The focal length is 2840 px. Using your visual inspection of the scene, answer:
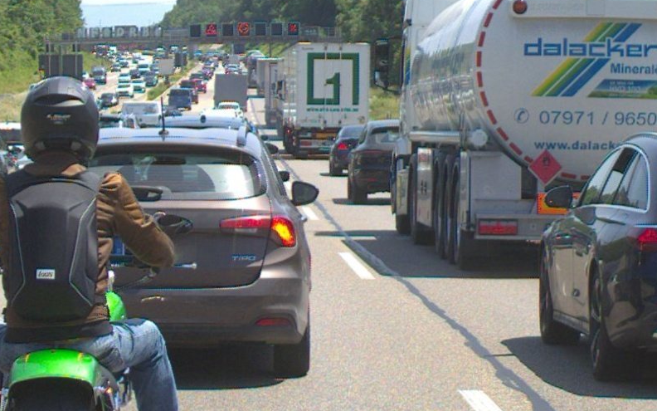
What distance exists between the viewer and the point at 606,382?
17.0 meters

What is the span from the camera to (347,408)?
15.3 m

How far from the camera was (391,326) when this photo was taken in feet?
69.3

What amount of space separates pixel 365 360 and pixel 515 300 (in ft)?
21.9

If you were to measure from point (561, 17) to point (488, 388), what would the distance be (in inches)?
507

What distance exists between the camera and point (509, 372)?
17501 mm

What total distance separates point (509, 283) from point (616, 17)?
3.29 meters

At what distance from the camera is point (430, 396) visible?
16.0m

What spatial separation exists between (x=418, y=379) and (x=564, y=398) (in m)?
1.23

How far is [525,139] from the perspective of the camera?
29261 millimetres

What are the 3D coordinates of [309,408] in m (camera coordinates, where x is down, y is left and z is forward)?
(1.08, 0.10, 15.26)

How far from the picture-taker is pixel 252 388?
635 inches

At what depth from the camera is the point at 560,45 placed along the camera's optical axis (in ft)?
94.6

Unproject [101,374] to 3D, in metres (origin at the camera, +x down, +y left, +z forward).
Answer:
(0.55, 0.75, 9.33)

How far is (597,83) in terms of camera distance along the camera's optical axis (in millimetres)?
28807

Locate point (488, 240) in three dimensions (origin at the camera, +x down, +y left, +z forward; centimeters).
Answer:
(36, -166, 2971)

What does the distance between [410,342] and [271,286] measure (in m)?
3.78

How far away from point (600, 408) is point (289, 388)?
1.88 meters
